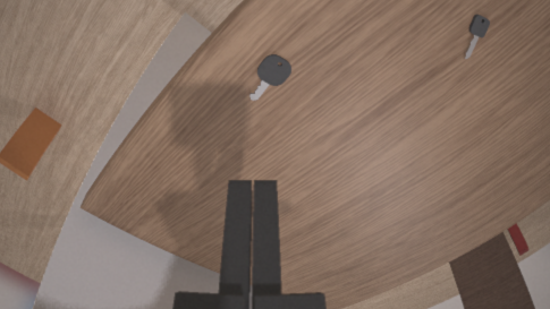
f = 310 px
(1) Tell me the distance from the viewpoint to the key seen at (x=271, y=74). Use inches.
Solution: 10 inches.
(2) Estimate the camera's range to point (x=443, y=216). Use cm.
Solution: Its depth is about 42 centimeters.
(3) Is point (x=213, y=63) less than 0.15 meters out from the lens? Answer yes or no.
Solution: no
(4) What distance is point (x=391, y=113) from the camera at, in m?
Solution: Close to 0.29 meters.
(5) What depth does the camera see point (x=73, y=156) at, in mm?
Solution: 1526 millimeters from the camera.
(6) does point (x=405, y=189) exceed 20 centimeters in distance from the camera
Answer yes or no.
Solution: yes
